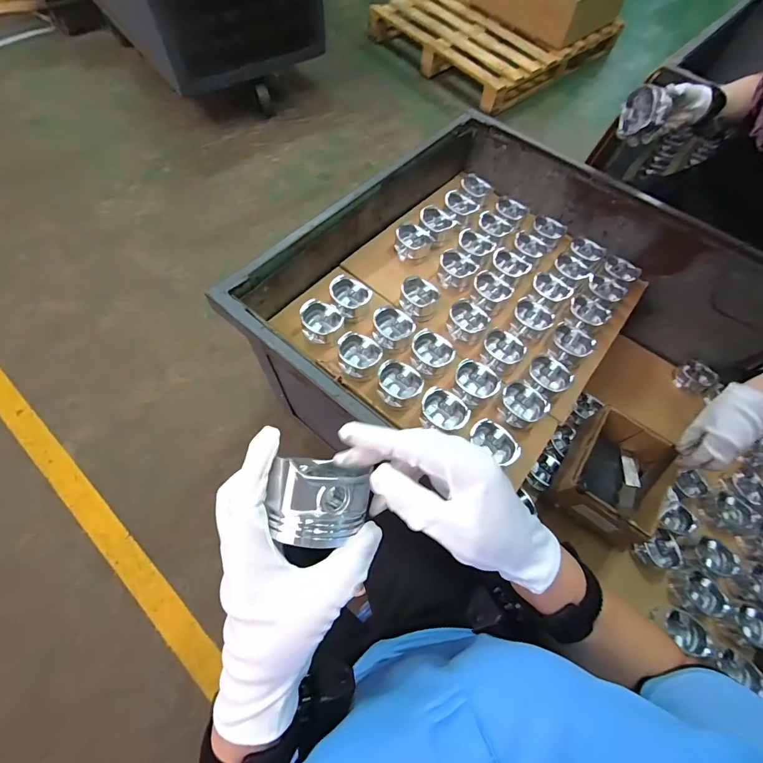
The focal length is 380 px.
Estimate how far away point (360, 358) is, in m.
0.641
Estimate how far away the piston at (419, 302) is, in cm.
73.8
